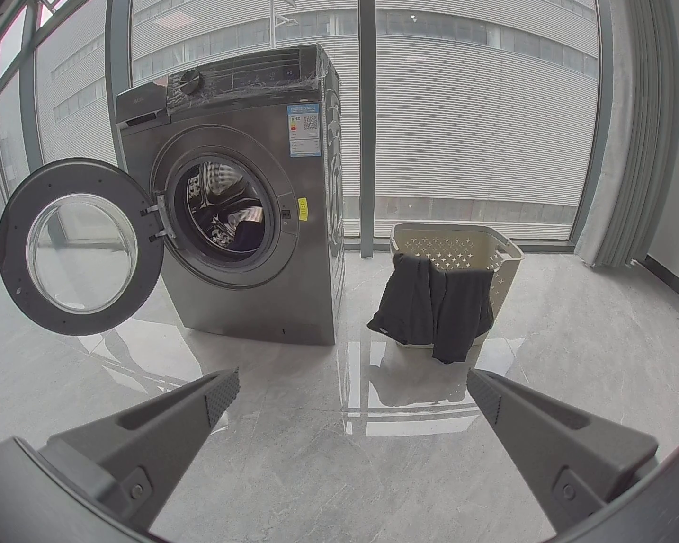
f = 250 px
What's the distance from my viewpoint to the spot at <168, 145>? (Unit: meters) It's about 0.494 m away.
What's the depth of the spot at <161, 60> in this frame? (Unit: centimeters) 91.3 cm, roughly.
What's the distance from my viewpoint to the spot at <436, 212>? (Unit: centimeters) The spot at <436, 212> sits about 132.0 cm away.
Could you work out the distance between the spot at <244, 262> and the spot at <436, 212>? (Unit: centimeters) Roughly 109.8 cm in a straight line.
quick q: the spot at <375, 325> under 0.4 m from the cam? nope
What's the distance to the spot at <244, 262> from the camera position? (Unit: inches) About 25.9 in.
